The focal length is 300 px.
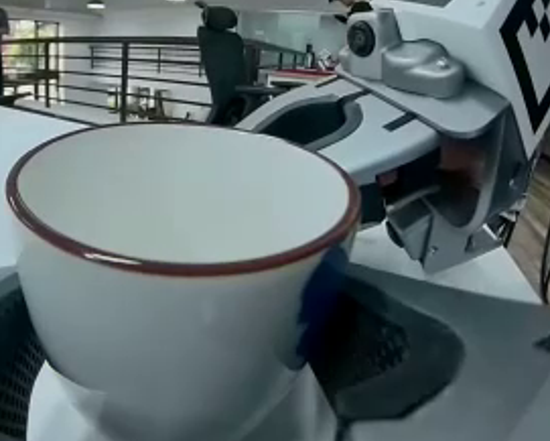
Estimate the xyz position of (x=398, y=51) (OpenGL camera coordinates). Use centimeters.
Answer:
(6.1, 7.1, -12.8)

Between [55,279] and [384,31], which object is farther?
[384,31]

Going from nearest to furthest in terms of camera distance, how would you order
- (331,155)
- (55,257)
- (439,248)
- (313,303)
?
(55,257), (313,303), (331,155), (439,248)

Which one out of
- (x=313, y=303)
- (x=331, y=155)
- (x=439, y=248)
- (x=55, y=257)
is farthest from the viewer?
(x=439, y=248)

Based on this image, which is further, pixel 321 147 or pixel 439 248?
pixel 439 248

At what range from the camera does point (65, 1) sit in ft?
10.483

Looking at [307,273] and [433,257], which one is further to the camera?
[433,257]

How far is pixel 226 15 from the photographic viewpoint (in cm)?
150.6

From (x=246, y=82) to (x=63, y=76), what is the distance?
3.191 meters

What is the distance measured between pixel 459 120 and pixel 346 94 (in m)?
0.059

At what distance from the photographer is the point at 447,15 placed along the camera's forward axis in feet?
0.341

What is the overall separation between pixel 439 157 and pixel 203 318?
11.2 centimetres

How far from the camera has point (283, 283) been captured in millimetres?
56

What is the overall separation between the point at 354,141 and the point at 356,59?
5.7cm

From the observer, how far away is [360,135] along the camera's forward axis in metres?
0.126

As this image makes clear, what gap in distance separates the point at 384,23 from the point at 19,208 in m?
0.158

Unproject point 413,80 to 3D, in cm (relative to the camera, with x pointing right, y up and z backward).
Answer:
(6.2, 5.5, -12.4)

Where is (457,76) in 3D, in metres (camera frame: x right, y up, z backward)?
(0.077, 0.051, -0.113)

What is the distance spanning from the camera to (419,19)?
0.117 m

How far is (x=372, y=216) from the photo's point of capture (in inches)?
5.06

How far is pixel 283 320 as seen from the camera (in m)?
0.062

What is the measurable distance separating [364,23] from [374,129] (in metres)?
0.056

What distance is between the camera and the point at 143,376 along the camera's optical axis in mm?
58
